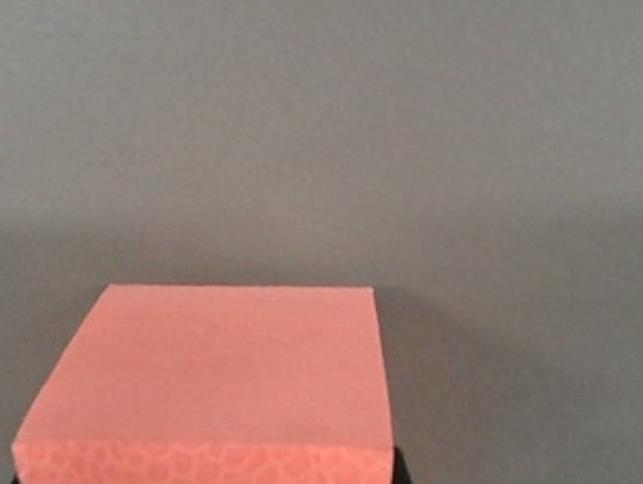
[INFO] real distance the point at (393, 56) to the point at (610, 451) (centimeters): 10.5
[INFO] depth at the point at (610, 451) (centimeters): 19.9
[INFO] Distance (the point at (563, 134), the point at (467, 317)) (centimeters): 4.6
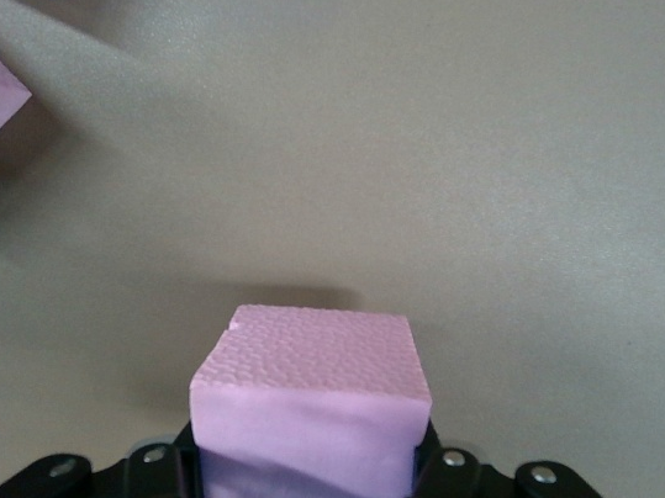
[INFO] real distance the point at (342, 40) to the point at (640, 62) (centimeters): 12.2
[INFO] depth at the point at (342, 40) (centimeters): 18.4
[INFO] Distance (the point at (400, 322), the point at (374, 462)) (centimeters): 5.0
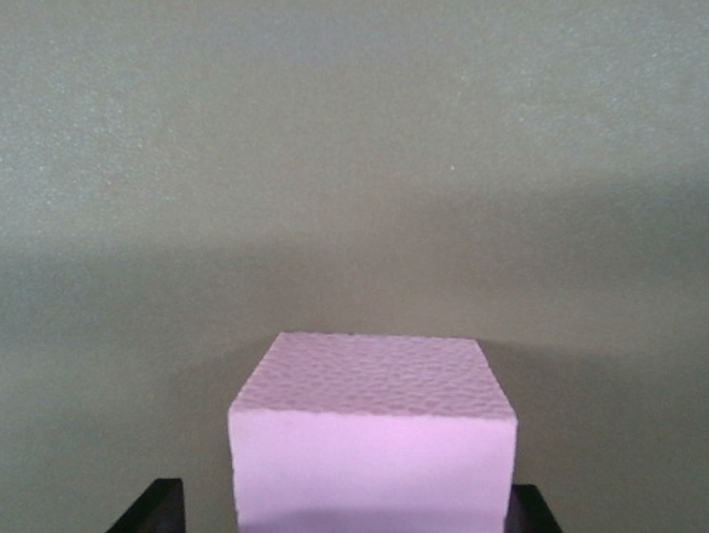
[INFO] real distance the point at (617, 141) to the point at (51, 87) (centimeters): 16.0
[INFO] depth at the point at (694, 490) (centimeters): 16.8
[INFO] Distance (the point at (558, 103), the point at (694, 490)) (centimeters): 13.0
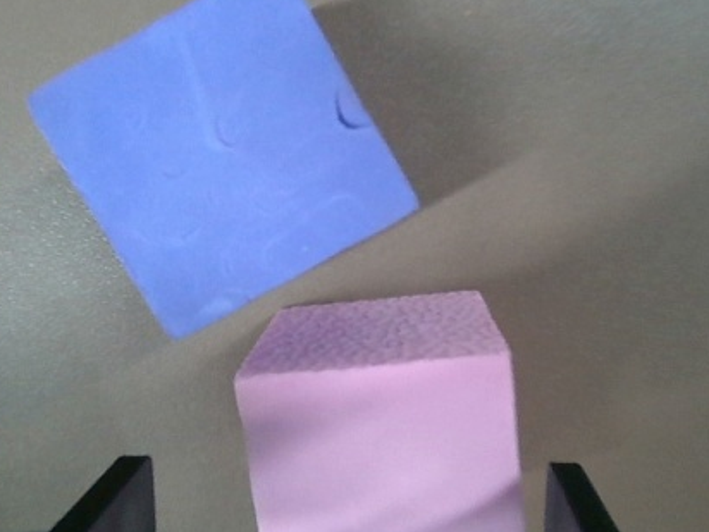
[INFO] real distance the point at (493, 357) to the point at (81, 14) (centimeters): 14.8
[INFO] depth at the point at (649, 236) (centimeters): 19.3
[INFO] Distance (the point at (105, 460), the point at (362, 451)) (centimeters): 10.9
